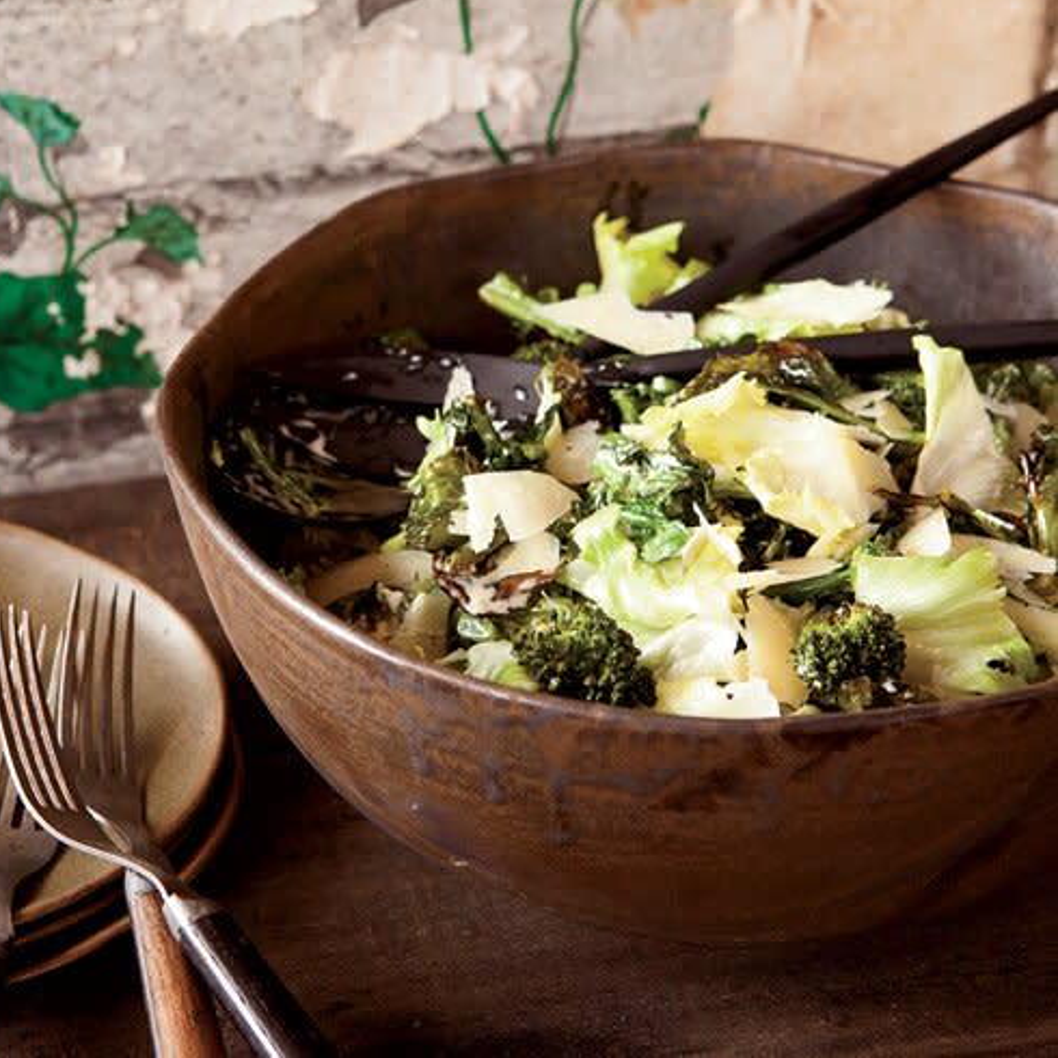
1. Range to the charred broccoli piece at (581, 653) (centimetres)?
77.6 centimetres
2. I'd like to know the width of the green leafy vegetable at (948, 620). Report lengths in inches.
2.4 inches
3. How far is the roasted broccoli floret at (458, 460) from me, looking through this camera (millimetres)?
860 millimetres
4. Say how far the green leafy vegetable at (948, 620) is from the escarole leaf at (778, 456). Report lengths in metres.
0.077 metres
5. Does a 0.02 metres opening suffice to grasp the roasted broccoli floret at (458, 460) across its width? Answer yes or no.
no
